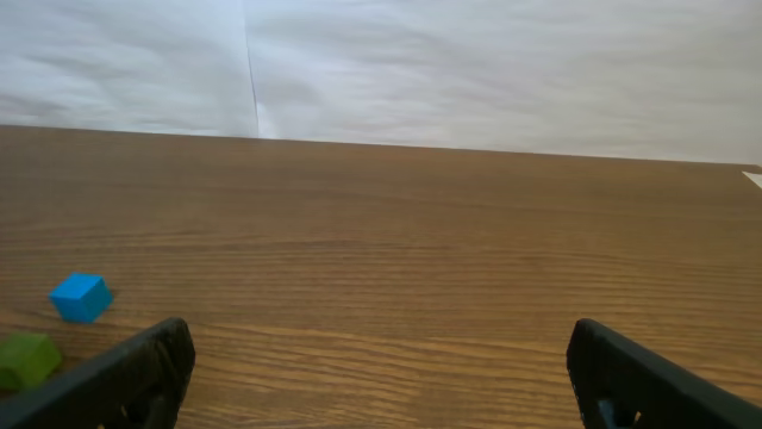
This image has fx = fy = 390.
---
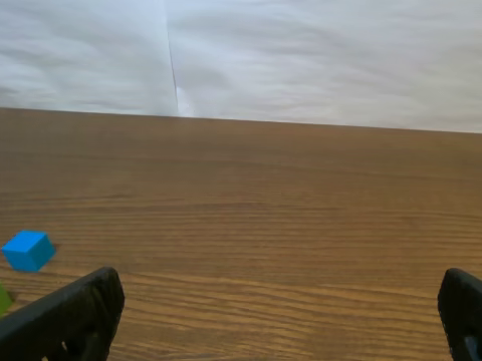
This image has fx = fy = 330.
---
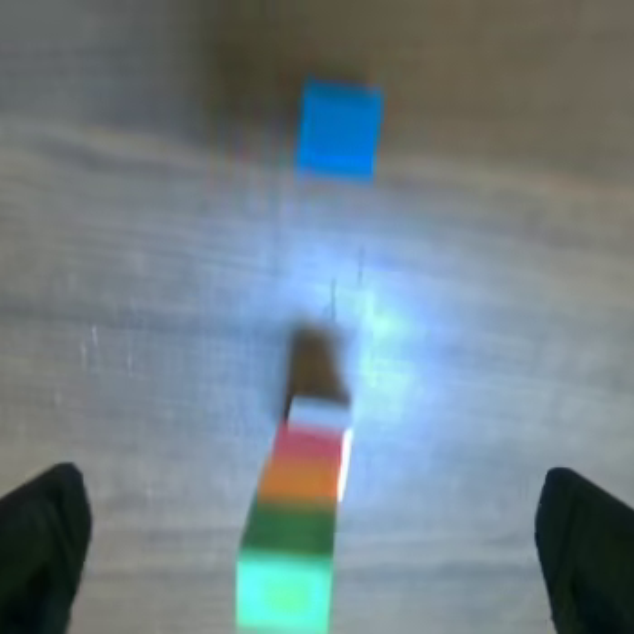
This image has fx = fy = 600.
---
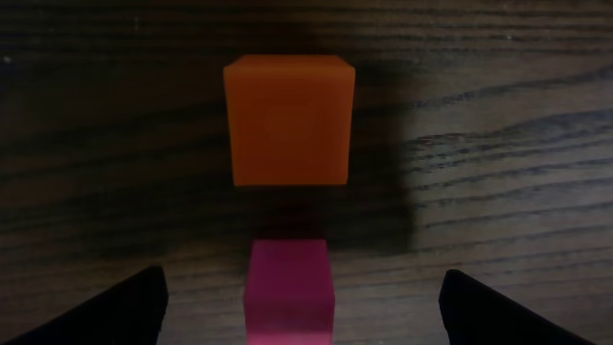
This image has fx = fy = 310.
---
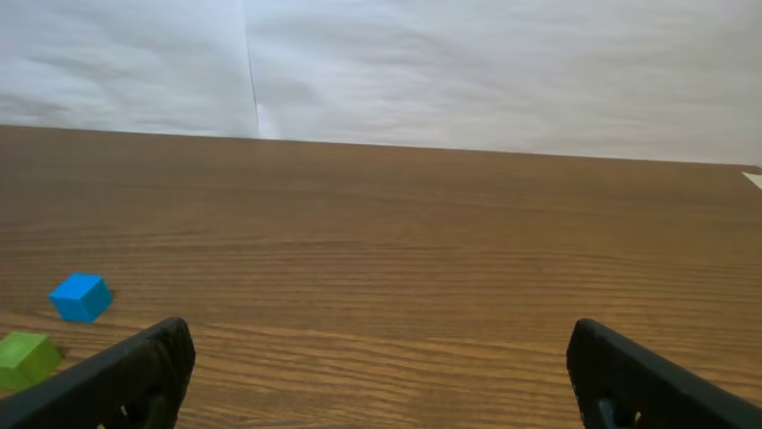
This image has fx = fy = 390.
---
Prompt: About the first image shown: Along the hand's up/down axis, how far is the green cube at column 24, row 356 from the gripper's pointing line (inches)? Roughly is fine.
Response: Nudge it 5 inches down.

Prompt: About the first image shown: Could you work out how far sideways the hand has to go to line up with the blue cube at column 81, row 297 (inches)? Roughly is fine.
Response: 9 inches left.

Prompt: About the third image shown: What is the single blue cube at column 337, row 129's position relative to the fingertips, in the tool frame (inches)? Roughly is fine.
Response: Move 0 inches right, 1 inch up and 5 inches forward.

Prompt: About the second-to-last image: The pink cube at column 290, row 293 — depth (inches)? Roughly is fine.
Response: Roughly 3 inches from the viewpoint.

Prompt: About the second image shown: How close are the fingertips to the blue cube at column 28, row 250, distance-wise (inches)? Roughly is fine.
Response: About 12 inches from the blue cube at column 28, row 250.

